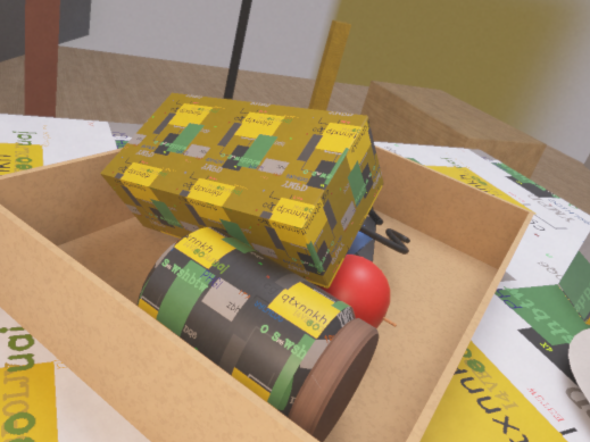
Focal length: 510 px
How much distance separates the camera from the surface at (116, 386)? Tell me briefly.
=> Estimated at 0.282 m.
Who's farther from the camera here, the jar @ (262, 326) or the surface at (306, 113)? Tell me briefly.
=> That would be the surface at (306, 113).
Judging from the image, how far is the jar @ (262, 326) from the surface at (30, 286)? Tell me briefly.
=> Just about 0.149 m.
